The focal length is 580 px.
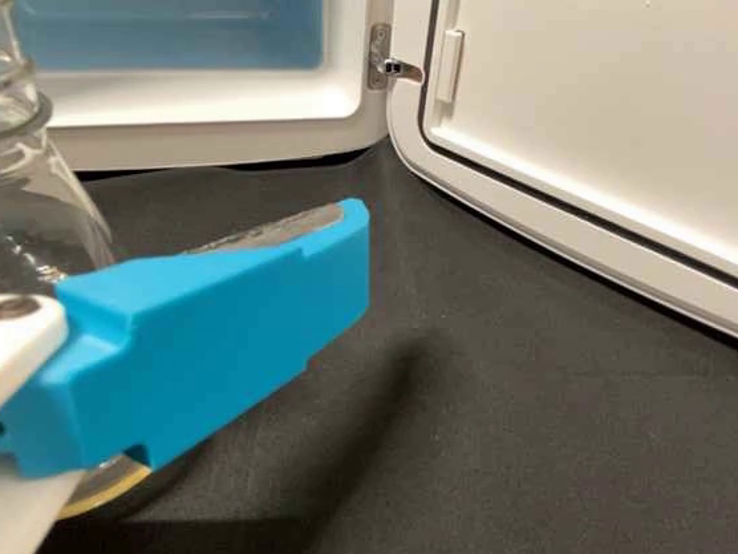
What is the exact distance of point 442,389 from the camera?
8.18 inches

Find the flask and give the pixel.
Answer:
[15, 193]

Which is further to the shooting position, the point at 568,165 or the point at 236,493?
the point at 568,165

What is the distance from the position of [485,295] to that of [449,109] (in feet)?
0.36

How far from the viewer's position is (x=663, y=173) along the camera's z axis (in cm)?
23.4

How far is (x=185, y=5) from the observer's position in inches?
19.06

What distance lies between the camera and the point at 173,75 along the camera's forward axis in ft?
1.25

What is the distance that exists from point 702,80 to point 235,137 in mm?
232

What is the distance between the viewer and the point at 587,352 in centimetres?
22.8

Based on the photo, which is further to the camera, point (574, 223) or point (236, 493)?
point (574, 223)

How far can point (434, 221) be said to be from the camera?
0.30 m

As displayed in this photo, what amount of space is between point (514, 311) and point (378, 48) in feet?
0.56

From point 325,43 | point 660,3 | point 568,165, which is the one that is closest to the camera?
point 660,3

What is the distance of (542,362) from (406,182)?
0.15m

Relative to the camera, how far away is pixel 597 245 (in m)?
0.26

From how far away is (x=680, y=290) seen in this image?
24.1 cm

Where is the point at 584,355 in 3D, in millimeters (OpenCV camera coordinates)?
(85, 31, 227)

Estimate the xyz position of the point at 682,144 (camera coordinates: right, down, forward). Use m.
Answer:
(0.122, -0.051, 0.225)
